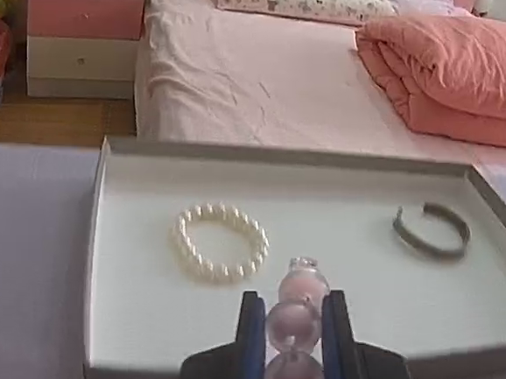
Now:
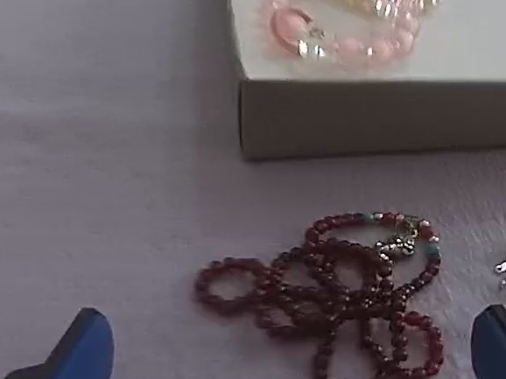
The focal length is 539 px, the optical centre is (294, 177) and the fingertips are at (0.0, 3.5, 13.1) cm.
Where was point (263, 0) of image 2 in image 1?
[118, 264]
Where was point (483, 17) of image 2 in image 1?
[303, 271]
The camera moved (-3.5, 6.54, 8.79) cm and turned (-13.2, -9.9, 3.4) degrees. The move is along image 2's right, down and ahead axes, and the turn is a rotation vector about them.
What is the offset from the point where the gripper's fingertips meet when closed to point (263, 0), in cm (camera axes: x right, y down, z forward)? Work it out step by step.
Same point in image 1: (118, 264)
Lens distortion: too large to triangulate
Depth by eye ≈ 24.7 cm
Right of the camera ≈ -1.5 cm
Down from the camera ≈ -8.5 cm
Offset = (right, down, depth) - fingertips = (-1.5, -8.5, 24.7) - (0.0, 3.5, 13.1) = (-1.5, -12.0, 11.6) cm
Would the fingertips close on that exact spot? no
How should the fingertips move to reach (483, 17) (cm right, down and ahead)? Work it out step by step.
Same point in image 1: (303, 271)
Lens distortion: too large to triangulate
Depth by eye ≈ 27.0 cm
Right of the camera ≈ 10.2 cm
Down from the camera ≈ -8.7 cm
Offset = (right, down, depth) - fingertips = (10.2, -8.7, 27.0) - (0.0, 3.5, 13.1) = (10.2, -12.2, 13.9) cm
Would the fingertips close on that exact spot? no
